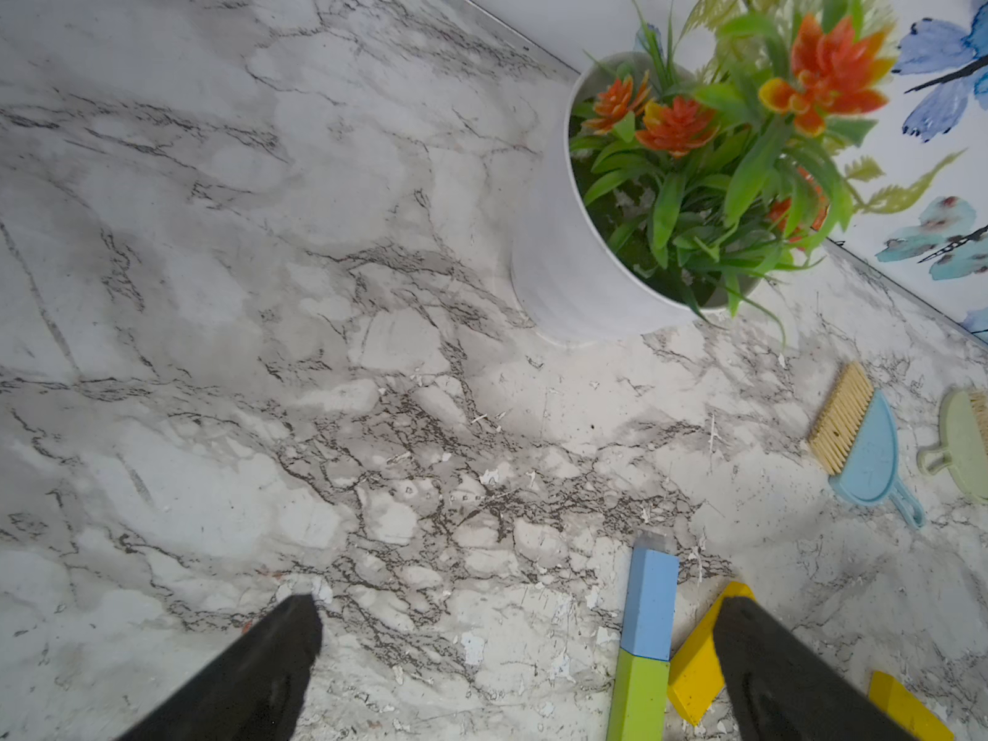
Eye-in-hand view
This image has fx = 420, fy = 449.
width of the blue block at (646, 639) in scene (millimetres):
33
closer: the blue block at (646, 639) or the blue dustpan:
blue block
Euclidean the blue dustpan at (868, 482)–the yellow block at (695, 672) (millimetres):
261
